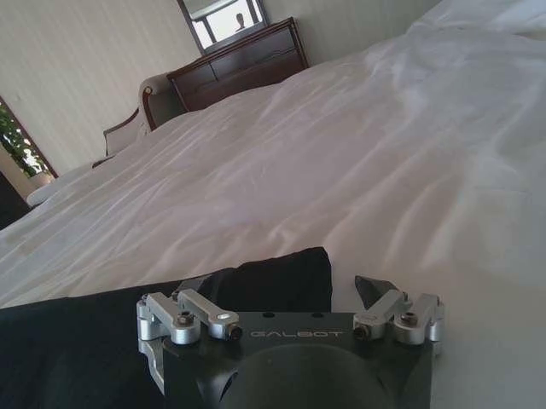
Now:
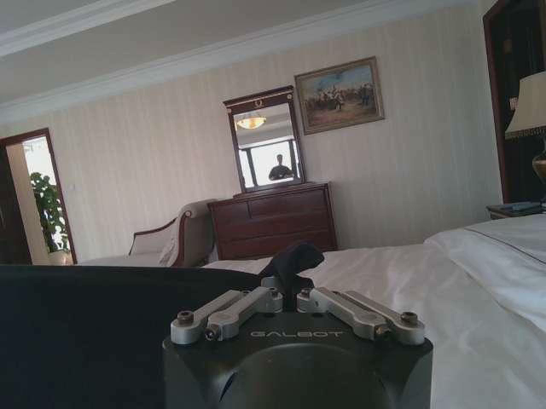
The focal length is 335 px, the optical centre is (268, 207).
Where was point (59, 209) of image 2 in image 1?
[18, 130]
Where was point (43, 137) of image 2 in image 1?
out of view
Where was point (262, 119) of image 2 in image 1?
out of view
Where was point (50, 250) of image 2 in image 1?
[30, 175]
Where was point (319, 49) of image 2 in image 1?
out of view
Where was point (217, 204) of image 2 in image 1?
[177, 73]
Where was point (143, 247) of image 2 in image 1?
[118, 144]
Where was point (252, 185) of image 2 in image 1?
[211, 45]
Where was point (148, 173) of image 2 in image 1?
[92, 60]
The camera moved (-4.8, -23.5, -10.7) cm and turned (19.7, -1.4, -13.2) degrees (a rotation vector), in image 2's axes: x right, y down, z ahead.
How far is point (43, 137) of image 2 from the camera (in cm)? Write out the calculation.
Same point in image 1: out of view, so can't triangulate
Estimated depth ≈ 413.7 cm
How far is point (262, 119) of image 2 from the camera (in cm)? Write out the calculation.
Same point in image 1: out of view, so can't triangulate
Estimated depth ≈ 346.8 cm
